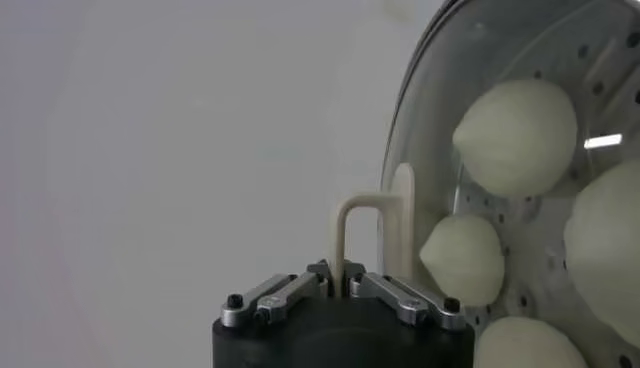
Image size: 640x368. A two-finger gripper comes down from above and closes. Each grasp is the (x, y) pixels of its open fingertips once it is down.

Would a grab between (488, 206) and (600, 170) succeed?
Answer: No

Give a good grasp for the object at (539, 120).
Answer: [[503, 208], [514, 69]]

